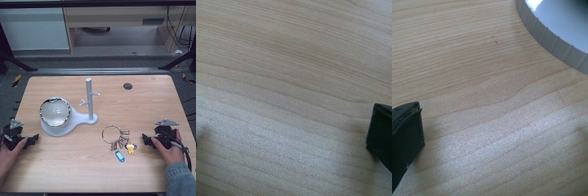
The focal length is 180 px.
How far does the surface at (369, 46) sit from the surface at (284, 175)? ~108 mm
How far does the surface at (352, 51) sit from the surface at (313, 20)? ~40 mm
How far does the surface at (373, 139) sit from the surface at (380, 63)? ~67 mm
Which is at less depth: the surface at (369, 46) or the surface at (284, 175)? The surface at (284, 175)
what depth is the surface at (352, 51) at ~134 mm
